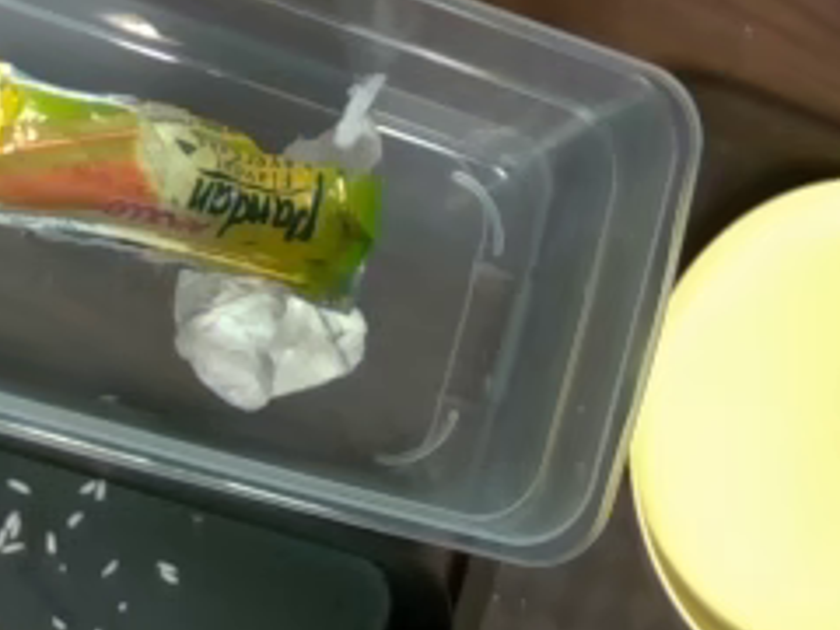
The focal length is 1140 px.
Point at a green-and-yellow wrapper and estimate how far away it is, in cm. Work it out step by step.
Location: (71, 166)
Endpoints: (144, 251), (173, 110)
Size in the image = sqrt((173 - 144)^2 + (251 - 110)^2) = 144 px
Real size: about 4.4 cm
Distance = focal length * real size / size in the image = 1140 * 4.4 / 144 = 34.8 cm
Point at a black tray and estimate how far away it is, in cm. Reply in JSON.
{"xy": [313, 603], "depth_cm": 37.5}
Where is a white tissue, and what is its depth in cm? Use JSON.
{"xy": [267, 344], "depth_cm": 34.4}
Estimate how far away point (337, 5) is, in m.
0.334
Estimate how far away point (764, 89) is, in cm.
41.4
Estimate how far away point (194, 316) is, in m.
0.335
